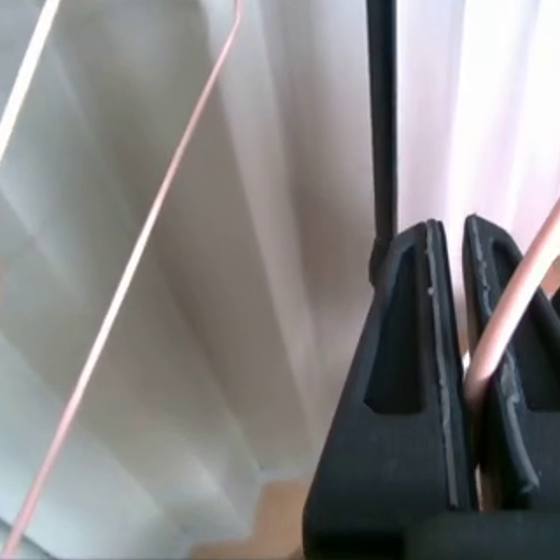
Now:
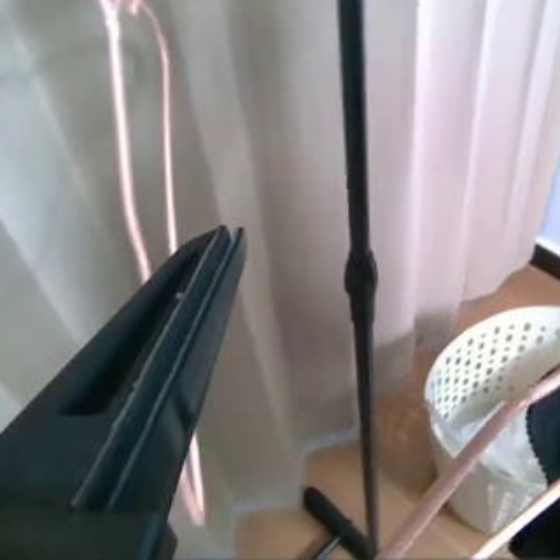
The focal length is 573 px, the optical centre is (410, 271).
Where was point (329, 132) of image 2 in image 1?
[360, 103]
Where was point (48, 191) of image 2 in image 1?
[53, 157]
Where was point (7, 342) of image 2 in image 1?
[14, 310]
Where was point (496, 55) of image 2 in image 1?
[548, 24]
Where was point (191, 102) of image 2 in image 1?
[207, 66]
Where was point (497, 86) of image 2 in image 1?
[548, 59]
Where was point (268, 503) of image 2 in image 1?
[284, 475]
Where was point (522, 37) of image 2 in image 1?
out of view
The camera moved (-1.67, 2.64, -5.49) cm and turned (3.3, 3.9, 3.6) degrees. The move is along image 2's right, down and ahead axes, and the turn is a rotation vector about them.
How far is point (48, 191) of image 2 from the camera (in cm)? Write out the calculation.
In image 1: (53, 157)
Lens distortion: small
Corrected for the turn = (53, 157) rotated by (-3.3, -3.9, -3.6) degrees = (-6, 211)
Shift in x = -6 - 48 = -54 px
Pixels from centre = -6 - 410 = -416 px
Depth = (focal length * move right - pixels from centre * move ahead) / shift = (573 * (-1.67) - (-416) * (-5.49)) / (-54) = (-956.91 - 2283.84) / (-54) = -3240.75 / (-54) = 60.0 cm
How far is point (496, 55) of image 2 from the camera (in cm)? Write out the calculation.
In image 1: (548, 24)
Lens distortion: small
Corrected for the turn = (548, 24) rotated by (-3.3, -3.9, -3.6) degrees = (491, 58)
Shift in x = 491 - 496 = -5 px, too small to triangulate
Depth by eye ~ 110.6 cm
